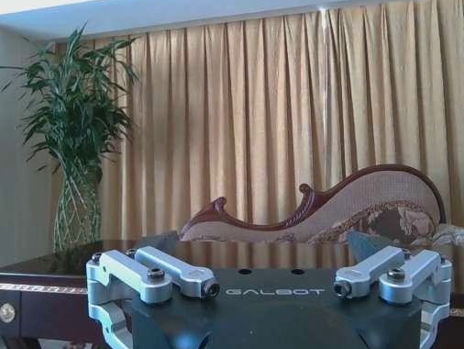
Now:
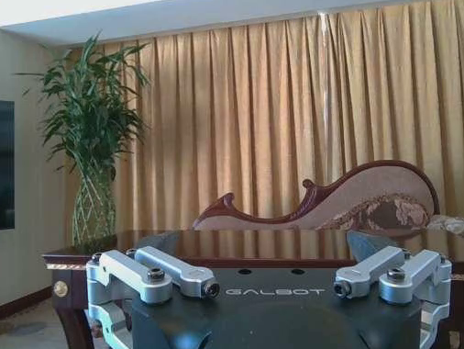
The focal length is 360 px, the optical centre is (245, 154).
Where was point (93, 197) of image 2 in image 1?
[77, 199]
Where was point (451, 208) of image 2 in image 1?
[457, 216]
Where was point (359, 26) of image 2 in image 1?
[362, 23]
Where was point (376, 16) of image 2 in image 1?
[379, 12]
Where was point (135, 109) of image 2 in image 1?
[124, 107]
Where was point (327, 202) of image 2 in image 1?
[326, 208]
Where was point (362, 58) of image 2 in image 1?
[364, 56]
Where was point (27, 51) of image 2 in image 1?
[11, 45]
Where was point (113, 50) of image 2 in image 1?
[102, 45]
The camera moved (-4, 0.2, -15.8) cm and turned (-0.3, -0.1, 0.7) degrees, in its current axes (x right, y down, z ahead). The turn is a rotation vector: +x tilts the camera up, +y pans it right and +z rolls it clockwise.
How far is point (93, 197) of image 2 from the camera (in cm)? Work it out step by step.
Match in image 1: (77, 199)
Lens distortion: small
Without the rotation = (77, 199) rotated by (0.3, 0.1, -0.7) degrees = (78, 199)
Disparity in x = 78 - 93 = -15 px
Pixels from centre = 78 - 245 = -167 px
Depth = (focal length · move right - pixels from centre · move ahead) / disparity = (360 · (-4) - (-167) · (-15.8)) / (-15) = (-1440 - 2638.6) / (-15) = -4078.6 / (-15) = 271.9 cm
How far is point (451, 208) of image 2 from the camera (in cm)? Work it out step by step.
Match in image 1: (457, 216)
Lens distortion: small
Without the rotation = (457, 216) rotated by (0.3, 0.1, -0.7) degrees = (458, 212)
Disparity in x = 458 - 451 = 7 px, too small to triangulate
Depth by eye ≈ 276.4 cm
